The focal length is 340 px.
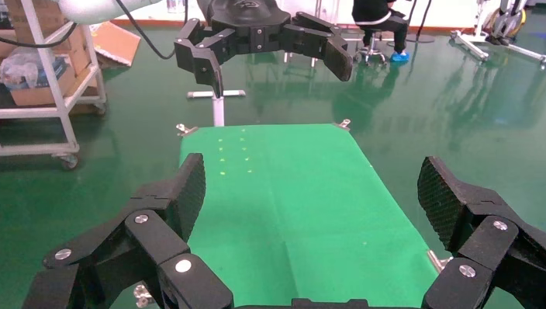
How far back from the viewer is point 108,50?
110.79 inches

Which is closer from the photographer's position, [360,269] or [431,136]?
[360,269]

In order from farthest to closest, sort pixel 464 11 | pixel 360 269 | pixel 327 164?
pixel 464 11 > pixel 327 164 > pixel 360 269

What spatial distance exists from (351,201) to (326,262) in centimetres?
20.9

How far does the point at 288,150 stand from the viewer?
42.73 inches

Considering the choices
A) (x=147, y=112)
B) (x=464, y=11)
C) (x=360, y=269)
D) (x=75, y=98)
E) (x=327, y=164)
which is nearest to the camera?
(x=360, y=269)

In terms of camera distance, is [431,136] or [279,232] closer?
[279,232]

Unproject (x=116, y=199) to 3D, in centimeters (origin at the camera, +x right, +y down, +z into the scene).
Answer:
(-73.3, 21.3, 164.3)

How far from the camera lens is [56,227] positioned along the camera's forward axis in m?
1.505

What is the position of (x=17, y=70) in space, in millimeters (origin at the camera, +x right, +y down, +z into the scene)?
(-1113, -369, 1526)

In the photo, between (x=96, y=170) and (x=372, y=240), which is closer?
(x=372, y=240)

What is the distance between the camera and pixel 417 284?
2.248 ft

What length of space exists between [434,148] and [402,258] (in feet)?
5.492

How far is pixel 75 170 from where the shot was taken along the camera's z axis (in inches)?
71.91

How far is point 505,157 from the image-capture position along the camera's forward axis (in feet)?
6.916

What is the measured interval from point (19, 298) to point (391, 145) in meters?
2.031

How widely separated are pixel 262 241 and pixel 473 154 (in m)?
1.907

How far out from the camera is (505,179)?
193.6cm

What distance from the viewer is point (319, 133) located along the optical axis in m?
1.163

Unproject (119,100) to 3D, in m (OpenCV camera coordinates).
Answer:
(-1.105, -0.391, 2.494)

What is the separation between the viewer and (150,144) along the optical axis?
2.013m

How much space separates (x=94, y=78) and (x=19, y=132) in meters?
0.495

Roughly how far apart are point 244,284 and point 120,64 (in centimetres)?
284.5
